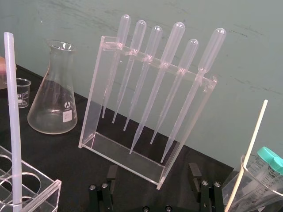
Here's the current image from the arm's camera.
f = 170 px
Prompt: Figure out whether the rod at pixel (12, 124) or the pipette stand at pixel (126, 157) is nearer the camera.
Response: The rod

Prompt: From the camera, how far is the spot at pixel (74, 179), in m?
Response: 0.247 m

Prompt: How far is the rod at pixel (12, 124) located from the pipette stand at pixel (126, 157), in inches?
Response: 7.9 in

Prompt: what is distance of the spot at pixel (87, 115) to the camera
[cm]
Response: 27.1 cm

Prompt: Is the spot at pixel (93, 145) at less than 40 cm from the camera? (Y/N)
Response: Y

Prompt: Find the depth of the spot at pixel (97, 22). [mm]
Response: 659 mm

